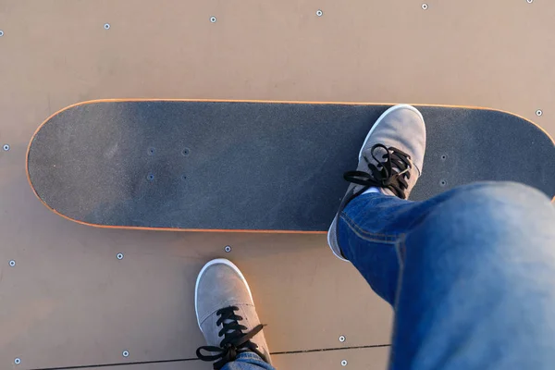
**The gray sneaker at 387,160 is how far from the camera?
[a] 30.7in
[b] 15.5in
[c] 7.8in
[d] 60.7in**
[a]

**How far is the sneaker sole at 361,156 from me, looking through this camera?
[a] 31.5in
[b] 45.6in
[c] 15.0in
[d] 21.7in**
[a]

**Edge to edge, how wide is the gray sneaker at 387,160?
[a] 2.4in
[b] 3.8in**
[b]

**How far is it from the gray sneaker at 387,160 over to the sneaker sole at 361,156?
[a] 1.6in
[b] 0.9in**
[a]

